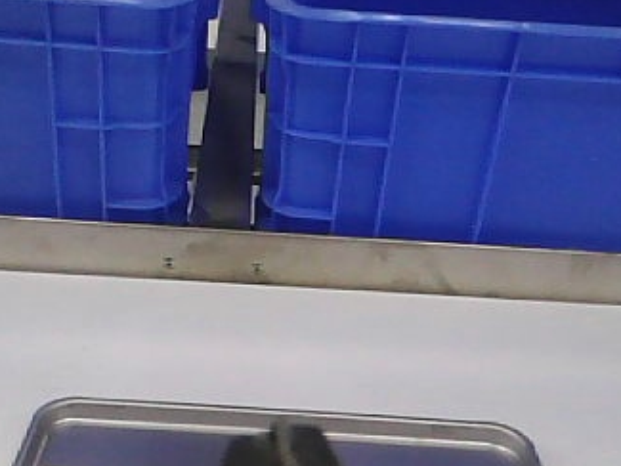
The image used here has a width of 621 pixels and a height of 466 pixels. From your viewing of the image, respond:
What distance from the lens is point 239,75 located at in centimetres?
83.8

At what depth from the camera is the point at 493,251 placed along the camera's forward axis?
1.981ft

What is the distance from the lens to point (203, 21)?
0.60m

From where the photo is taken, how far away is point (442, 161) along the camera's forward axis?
1.915 ft

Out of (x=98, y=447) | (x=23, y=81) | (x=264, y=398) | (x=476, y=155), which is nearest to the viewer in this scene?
(x=98, y=447)

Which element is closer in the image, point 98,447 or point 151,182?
point 98,447

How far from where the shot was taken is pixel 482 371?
0.53 metres

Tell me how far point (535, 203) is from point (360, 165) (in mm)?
114

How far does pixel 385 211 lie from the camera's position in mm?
601

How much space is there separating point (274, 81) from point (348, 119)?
0.179ft

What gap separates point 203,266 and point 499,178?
194mm

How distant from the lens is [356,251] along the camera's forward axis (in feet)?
1.97

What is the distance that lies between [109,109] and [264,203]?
0.386 ft

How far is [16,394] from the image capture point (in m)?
0.47

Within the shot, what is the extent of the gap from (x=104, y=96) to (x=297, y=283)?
0.560 feet

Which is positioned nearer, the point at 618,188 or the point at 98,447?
the point at 98,447

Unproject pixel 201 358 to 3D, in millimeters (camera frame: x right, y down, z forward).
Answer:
(-60, 69, 516)

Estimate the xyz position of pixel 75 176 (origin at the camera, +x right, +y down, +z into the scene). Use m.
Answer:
(-0.146, -0.035, 0.579)

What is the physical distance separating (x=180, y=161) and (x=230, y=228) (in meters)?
0.05

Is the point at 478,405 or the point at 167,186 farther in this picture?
the point at 167,186

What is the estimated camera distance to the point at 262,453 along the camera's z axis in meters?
0.10

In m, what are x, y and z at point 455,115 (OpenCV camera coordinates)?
(0.086, -0.070, 0.566)

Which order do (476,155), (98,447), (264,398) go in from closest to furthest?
1. (98,447)
2. (264,398)
3. (476,155)
